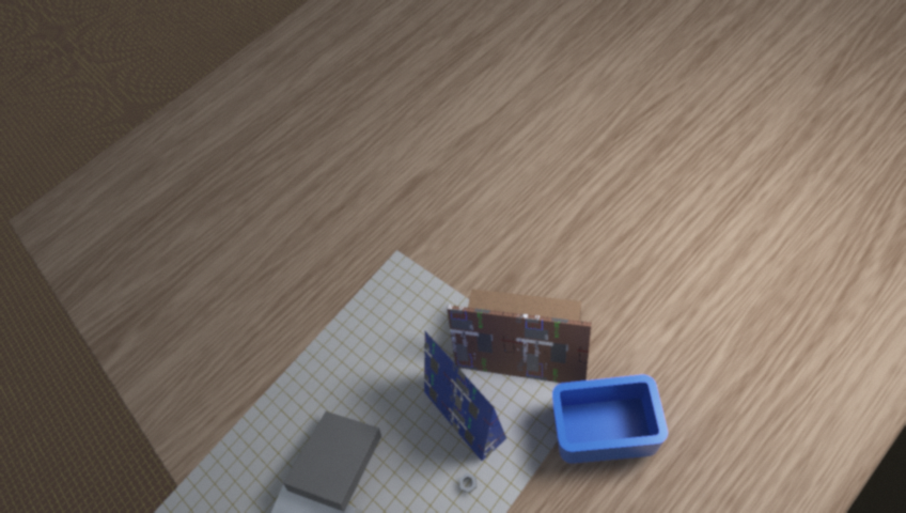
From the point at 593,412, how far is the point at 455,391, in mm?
151

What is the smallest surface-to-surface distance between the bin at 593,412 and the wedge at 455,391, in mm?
51

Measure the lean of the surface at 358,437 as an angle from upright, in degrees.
73

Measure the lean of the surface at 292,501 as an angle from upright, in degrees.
90

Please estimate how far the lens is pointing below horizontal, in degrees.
58

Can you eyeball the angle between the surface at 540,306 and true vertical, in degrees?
90

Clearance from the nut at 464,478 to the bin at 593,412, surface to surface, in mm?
88

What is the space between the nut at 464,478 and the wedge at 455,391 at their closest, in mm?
17

